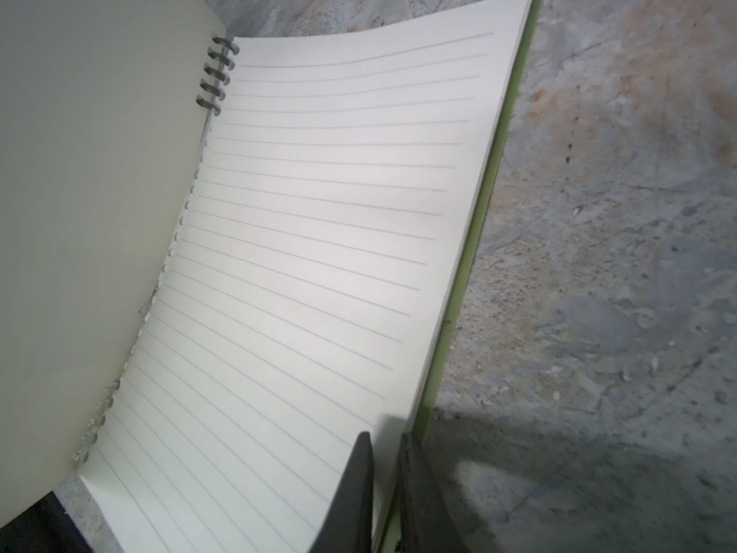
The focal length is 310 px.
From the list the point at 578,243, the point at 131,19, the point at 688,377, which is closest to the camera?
the point at 688,377

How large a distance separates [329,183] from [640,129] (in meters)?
0.115

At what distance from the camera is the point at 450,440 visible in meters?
0.099

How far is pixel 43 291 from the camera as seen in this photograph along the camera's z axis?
145 millimetres

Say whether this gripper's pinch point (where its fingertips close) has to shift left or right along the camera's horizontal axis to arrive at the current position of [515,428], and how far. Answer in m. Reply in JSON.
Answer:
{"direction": "right", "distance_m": 0.039}

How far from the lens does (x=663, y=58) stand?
0.313ft

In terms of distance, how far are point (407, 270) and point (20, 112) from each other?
0.160m

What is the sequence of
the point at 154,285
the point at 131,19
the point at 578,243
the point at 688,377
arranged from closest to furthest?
the point at 688,377 < the point at 578,243 < the point at 131,19 < the point at 154,285

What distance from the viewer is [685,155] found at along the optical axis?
87mm

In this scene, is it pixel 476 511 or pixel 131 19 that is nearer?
pixel 476 511

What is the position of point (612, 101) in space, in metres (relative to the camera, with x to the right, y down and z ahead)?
(0.082, -0.054, 0.100)

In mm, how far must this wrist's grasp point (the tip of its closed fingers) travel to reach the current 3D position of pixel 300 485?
41

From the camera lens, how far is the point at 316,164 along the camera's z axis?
0.150 m

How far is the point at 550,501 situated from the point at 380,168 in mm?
119

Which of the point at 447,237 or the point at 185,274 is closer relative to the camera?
the point at 447,237

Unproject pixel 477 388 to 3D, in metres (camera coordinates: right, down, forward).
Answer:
(0.035, 0.033, 0.098)

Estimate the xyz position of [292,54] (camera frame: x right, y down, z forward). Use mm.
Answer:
(-46, -126, 190)

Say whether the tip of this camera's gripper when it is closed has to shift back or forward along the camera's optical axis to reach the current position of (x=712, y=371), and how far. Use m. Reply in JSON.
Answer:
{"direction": "back", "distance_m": 0.023}

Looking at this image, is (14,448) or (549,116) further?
(14,448)

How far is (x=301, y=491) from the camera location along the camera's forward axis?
0.114 meters

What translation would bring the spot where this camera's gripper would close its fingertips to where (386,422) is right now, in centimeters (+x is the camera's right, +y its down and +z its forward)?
(0.2, -0.3, 1.1)

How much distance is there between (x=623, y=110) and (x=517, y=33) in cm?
5.2

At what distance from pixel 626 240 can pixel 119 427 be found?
242mm

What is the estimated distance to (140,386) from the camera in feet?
0.569

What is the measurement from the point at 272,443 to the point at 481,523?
0.079m

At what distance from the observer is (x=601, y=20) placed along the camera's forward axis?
0.108 meters

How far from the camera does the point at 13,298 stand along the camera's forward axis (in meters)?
0.137
